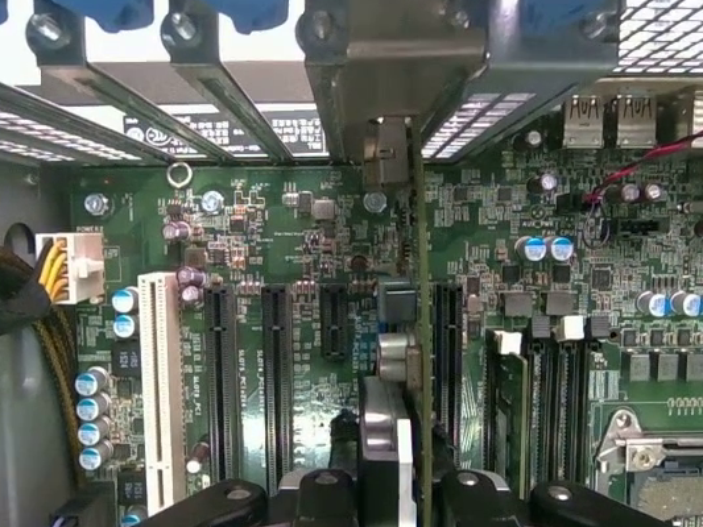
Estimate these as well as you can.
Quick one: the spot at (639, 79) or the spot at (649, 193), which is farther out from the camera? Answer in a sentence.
The spot at (649, 193), it's more distant.
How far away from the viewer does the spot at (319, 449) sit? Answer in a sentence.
The spot at (319, 449) sits about 19.1 cm away.
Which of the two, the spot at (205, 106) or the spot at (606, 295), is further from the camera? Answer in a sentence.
The spot at (606, 295) is further.
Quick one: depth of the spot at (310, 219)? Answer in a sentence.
I'd say 18.7 cm.
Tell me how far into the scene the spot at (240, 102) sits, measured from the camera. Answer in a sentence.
It's 10.6 cm away.
